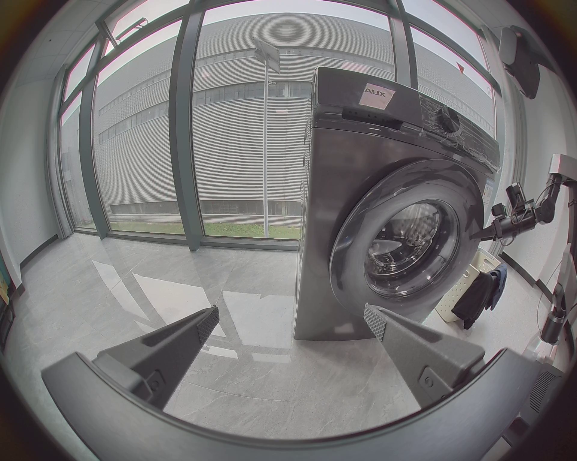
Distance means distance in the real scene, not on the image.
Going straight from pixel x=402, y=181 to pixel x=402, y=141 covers 8.0 cm.
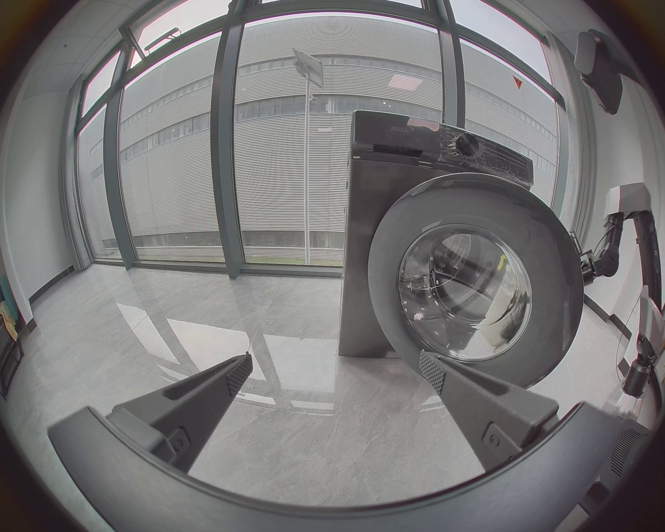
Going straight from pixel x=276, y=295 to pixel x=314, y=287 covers 25.5 cm.
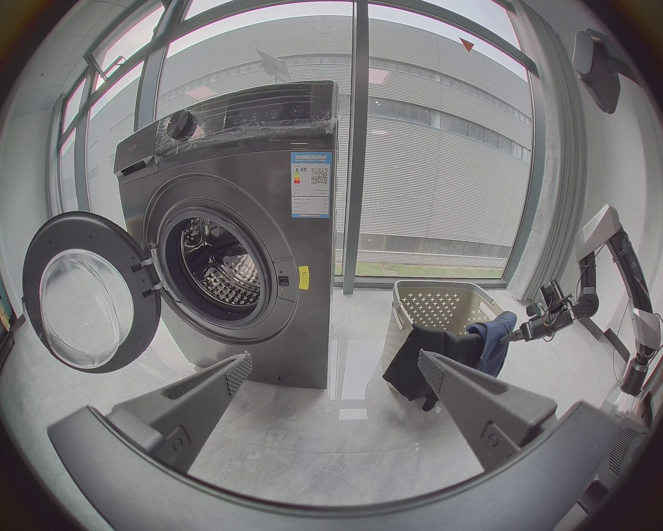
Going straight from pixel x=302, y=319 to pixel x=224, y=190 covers 31.9 cm.
